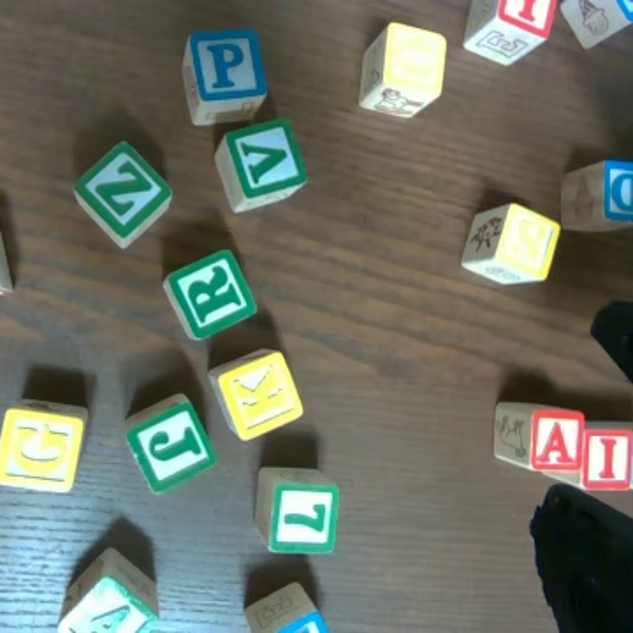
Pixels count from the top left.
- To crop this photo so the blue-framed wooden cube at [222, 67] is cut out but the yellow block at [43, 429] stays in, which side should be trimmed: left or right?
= right
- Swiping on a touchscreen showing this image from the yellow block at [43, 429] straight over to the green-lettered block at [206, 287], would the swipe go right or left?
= right
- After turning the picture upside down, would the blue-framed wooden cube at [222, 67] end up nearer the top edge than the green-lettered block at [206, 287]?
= no
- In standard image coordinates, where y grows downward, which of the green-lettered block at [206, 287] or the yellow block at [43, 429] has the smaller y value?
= the green-lettered block
